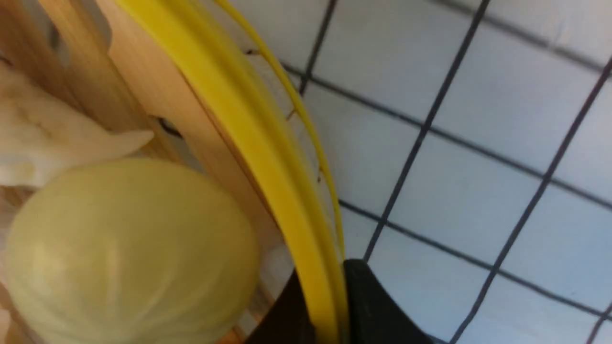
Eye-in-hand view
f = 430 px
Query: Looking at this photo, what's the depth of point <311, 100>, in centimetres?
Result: About 15.8 cm.
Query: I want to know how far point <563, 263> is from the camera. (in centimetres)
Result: About 16.2 cm.
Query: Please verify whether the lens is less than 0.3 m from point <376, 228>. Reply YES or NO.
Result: YES.
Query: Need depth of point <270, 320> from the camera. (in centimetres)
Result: About 8.5 cm.
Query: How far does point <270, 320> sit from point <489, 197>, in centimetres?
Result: About 10.6 cm.
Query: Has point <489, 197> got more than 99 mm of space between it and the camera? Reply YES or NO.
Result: YES.
